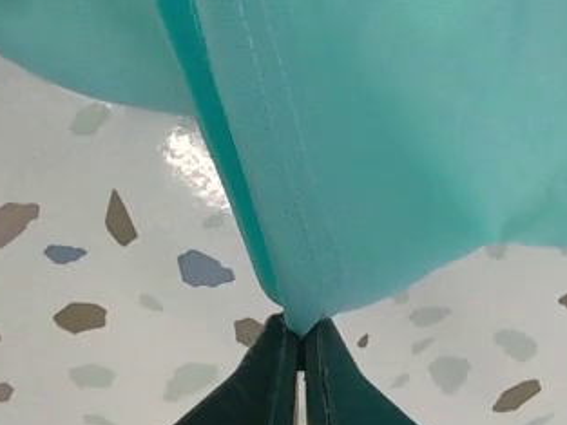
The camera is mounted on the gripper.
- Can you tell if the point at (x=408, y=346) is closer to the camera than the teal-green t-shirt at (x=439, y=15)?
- nope
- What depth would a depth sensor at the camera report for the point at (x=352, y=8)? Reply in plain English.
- Estimated at 17.8cm.
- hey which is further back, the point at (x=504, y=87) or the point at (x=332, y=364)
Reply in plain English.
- Probably the point at (x=504, y=87).
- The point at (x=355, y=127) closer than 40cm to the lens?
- yep
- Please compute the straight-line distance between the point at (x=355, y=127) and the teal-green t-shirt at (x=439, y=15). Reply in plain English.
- That's roughly 3.5cm.
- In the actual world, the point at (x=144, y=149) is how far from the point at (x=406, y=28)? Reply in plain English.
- About 7.9cm apart.
